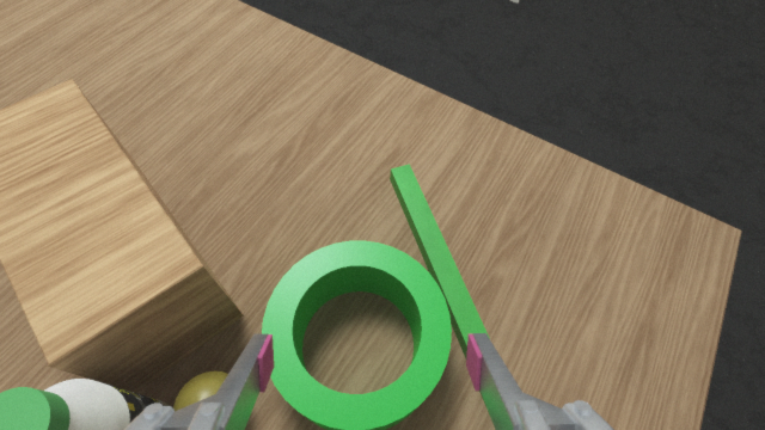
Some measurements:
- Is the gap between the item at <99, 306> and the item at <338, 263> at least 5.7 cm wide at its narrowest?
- No.
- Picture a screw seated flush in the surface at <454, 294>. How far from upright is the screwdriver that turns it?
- 0°.
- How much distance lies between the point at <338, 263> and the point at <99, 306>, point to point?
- 12.8 cm.
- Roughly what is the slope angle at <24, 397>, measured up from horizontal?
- 0°.
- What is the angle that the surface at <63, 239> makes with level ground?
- 0°.
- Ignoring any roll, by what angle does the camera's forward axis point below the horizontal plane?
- 60°.
